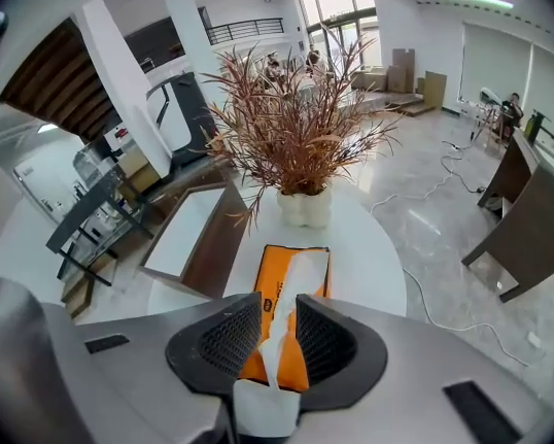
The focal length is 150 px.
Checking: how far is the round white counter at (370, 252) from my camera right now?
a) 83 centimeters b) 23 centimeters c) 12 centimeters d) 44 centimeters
b

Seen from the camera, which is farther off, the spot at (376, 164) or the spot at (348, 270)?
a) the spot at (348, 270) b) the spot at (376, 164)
b

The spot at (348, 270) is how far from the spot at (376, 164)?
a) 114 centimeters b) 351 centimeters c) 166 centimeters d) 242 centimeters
c

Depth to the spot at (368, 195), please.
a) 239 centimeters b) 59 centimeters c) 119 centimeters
c

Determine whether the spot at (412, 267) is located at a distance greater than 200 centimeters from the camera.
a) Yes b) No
b

